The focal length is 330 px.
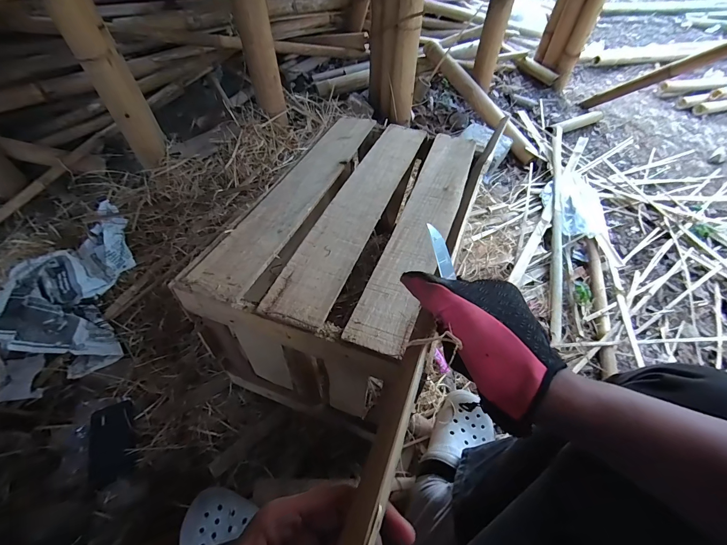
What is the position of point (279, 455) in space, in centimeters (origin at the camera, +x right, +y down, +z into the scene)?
(-16.5, 35.8, 65.1)

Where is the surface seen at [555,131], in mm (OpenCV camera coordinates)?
(903, -661, 1568)

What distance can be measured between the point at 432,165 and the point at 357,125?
22.9 cm

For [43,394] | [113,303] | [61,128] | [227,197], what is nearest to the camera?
[43,394]

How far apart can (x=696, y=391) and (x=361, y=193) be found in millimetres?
524

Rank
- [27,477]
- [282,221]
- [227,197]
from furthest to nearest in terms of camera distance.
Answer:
[227,197] > [27,477] > [282,221]

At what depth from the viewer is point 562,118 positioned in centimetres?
178.7

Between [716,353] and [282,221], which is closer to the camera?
[282,221]

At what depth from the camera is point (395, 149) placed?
0.738 metres

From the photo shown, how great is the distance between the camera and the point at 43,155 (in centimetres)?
114.3

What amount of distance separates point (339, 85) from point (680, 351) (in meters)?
1.704

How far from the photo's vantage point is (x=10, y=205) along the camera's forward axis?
1102mm

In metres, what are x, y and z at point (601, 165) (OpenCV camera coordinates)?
(1.064, -0.477, 1.487)

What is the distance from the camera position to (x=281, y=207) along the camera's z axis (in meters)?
0.589

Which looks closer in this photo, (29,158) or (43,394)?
(43,394)

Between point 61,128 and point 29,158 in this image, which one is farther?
point 61,128

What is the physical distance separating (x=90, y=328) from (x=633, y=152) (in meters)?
2.257

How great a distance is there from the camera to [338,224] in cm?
56.0

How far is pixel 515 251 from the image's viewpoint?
108.4 centimetres

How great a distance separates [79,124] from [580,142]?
213.2cm

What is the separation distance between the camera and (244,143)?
1.195m

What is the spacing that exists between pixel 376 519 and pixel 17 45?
81.82 inches

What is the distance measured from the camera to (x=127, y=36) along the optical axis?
3.661 feet
